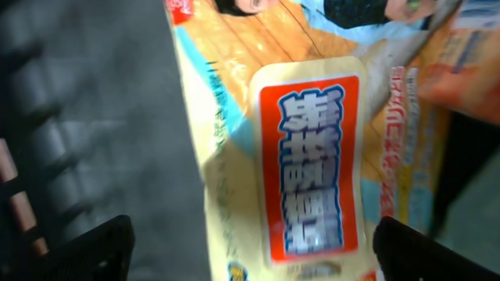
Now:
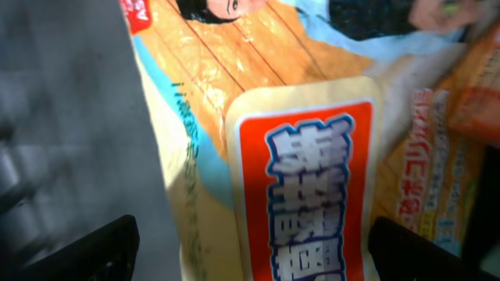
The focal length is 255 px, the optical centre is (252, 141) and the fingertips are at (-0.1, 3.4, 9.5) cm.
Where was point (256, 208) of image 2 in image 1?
[270, 160]
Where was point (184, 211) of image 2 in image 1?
[214, 162]
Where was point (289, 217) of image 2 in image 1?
[295, 168]
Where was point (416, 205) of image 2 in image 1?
[396, 160]
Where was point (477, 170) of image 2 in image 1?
[445, 132]
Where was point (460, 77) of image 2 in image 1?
[426, 57]
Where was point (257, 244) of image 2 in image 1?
[270, 190]
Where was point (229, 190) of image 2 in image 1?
[250, 142]
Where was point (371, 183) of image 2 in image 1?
[359, 141]
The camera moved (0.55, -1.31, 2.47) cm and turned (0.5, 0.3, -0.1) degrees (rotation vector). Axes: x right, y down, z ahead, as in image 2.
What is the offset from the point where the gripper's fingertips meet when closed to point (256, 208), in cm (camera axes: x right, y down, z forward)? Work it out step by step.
Match in image 1: (270, 160)
Lens distortion: small
Without the rotation = (270, 160) rotated by (-0.5, -0.3, 0.1) degrees = (269, 162)
Disparity in y = 162 - 208 = -46 px
Pixels from centre = 162 - 141 = 21 px
Depth = (focal length × move down - pixels from centre × move ahead) / disparity = (255 × (-1.31) - 21 × 2.47) / (-46) = (-334.05 - 51.87) / (-46) = -385.92 / (-46) = 8.4 cm
Right of the camera = (x - centre x) × depth / focal length = (256 - 252) × 8.4 / 255 = 0.1 cm
Down from the camera = (y - centre y) × depth / focal length = (208 - 141) × 8.4 / 255 = 2.2 cm
Offset = (right, down, depth) - fingertips = (0.1, 2.2, 8.4) - (-0.1, 3.4, 9.5) = (0.2, -1.2, -1.1) cm
If I closed now, would that point be between the fingertips? maybe
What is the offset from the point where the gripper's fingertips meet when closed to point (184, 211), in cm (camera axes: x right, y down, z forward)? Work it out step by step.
Match in image 1: (214, 162)
Lens distortion: small
Without the rotation = (214, 162) rotated by (-0.5, -0.3, 0.1) degrees = (213, 164)
Disparity in y = 164 - 211 = -47 px
Pixels from centre = 164 - 141 = 23 px
Depth = (focal length × move down - pixels from centre × move ahead) / disparity = (255 × (-1.31) - 23 × 2.47) / (-47) = (-334.05 - 56.81) / (-47) = -390.86 / (-47) = 8.3 cm
Right of the camera = (x - centre x) × depth / focal length = (184 - 252) × 8.3 / 255 = -2.2 cm
Down from the camera = (y - centre y) × depth / focal length = (211 - 141) × 8.3 / 255 = 2.3 cm
Offset = (right, down, depth) - fingertips = (-2.2, 2.3, 8.3) - (-0.1, 3.4, 9.5) = (-2.1, -1.1, -1.2) cm
If I closed now, would that point be between the fingertips? maybe
